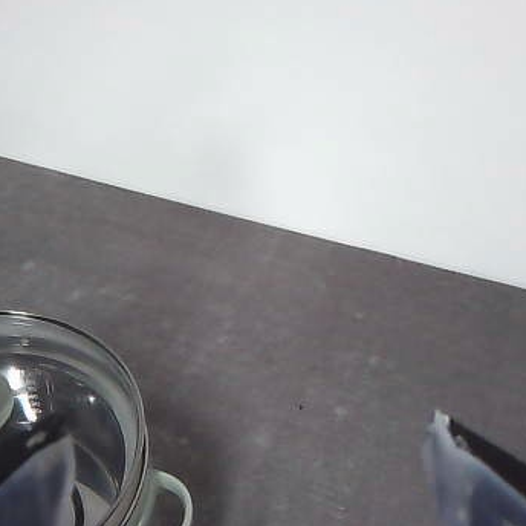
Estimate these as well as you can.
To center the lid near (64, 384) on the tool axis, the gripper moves 143 mm left and 183 mm down.
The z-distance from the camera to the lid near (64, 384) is 531 mm.
